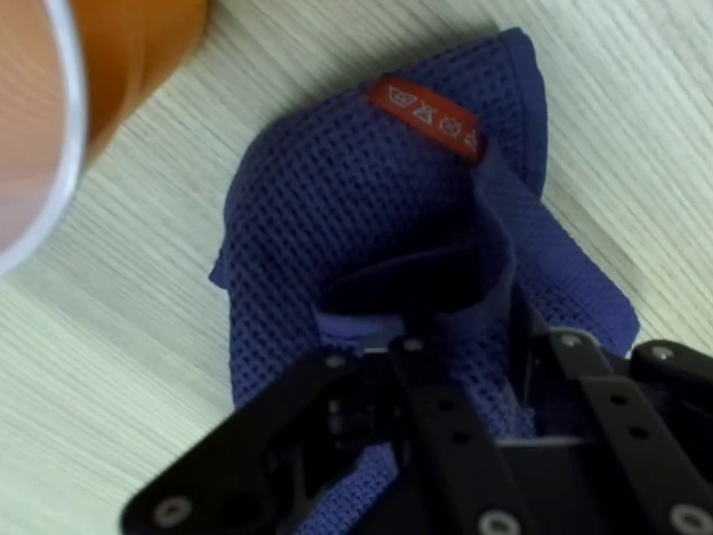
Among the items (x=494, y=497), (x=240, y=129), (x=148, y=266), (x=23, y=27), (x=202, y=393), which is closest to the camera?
(x=494, y=497)

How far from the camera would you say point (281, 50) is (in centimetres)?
19.0

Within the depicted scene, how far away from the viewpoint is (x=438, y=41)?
7.25 inches

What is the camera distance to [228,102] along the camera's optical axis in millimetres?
200

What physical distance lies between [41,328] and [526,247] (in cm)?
22.5

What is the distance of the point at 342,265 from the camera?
0.186 metres

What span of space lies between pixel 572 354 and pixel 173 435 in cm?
23.8

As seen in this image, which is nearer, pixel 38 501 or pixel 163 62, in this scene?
pixel 163 62

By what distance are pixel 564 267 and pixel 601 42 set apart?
0.077m

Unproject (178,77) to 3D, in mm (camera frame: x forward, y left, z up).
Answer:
(197, 65, 69)

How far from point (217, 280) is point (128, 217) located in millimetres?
45

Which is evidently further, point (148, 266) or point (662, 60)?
point (148, 266)

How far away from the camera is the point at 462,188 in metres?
0.180

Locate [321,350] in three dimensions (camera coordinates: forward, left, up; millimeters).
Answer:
(124, 8, -19)

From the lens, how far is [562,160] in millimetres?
202

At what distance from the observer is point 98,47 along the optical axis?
3.57 inches

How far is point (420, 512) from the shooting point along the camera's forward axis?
8.1 cm
